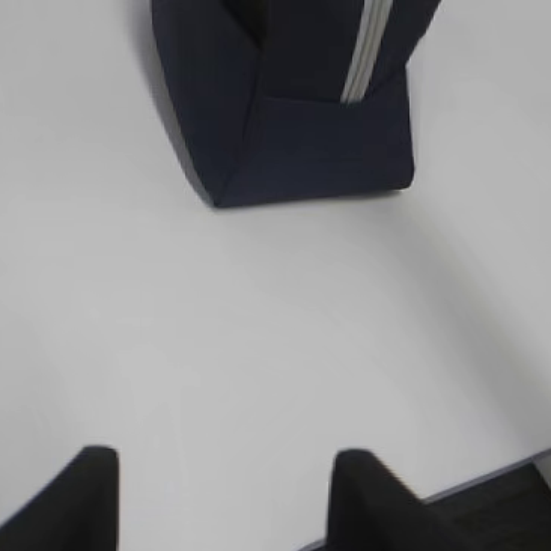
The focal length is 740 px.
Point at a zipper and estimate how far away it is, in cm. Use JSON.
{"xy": [374, 38], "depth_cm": 37.8}
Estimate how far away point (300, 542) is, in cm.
36.1
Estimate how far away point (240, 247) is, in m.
0.46
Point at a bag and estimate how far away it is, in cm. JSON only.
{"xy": [286, 89], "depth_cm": 39.8}
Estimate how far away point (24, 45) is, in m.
0.55
